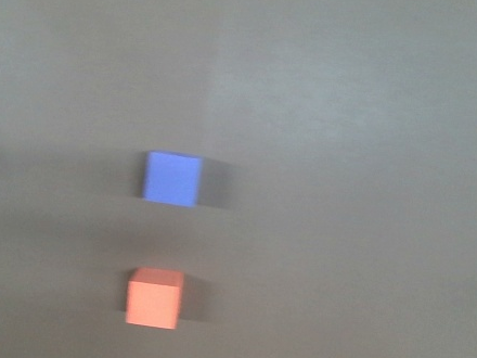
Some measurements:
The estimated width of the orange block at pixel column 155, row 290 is 7 cm.
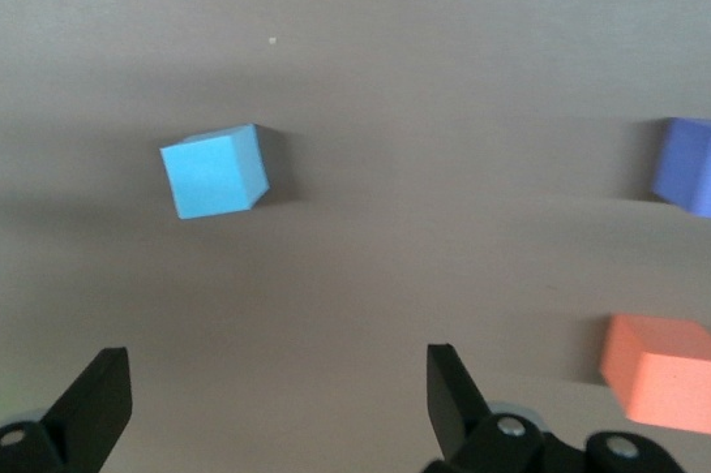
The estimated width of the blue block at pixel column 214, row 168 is 8 cm.
